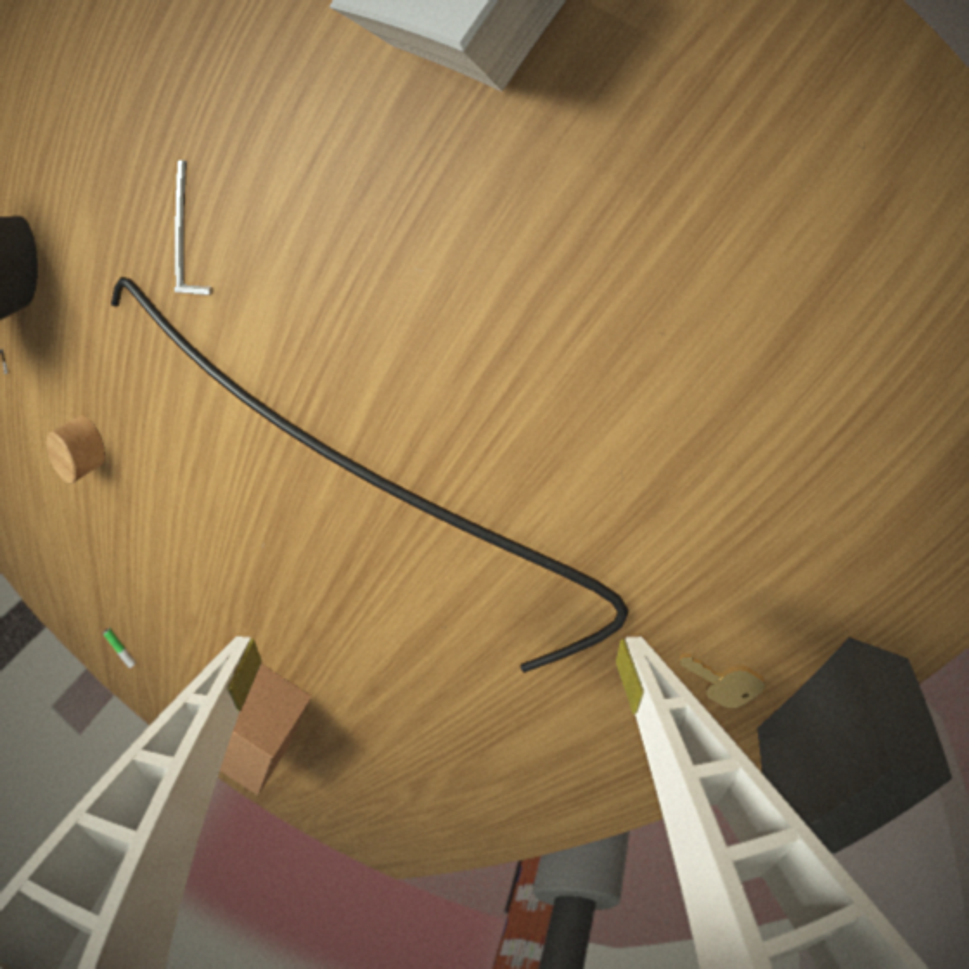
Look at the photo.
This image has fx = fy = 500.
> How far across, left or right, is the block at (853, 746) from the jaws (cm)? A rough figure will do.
16 cm to the right
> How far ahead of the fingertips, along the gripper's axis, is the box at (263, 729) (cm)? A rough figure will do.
~9 cm
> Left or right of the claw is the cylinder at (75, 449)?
left
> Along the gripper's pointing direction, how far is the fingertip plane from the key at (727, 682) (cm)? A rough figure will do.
~4 cm
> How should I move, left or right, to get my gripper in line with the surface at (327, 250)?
left
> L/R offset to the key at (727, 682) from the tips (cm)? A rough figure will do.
13 cm to the right
